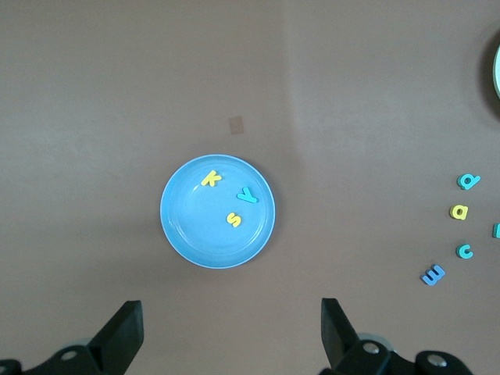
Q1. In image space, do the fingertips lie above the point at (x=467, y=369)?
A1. yes

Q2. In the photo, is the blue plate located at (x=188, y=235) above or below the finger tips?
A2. above

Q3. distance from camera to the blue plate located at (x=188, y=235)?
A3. 0.540 m

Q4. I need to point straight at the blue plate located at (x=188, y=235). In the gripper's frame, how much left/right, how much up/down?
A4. 0.104 m left / 0.050 m down

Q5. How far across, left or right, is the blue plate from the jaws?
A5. 0.104 m left

